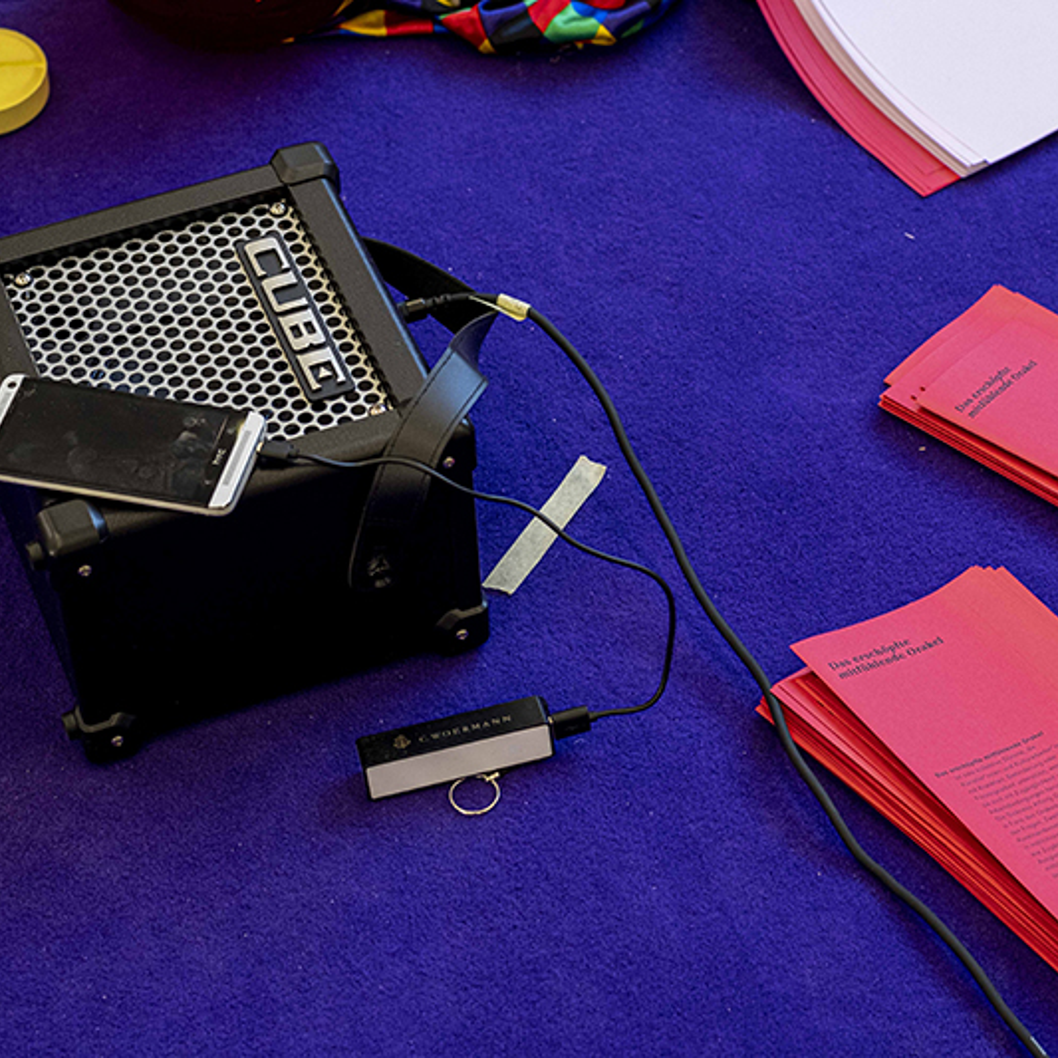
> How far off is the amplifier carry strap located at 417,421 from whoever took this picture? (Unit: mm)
988
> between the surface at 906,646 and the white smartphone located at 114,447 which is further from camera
surface at 906,646
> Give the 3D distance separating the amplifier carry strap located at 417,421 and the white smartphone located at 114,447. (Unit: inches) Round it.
5
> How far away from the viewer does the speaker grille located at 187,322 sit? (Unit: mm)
1026
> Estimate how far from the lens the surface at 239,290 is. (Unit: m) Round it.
1.03
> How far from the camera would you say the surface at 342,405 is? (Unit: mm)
1001
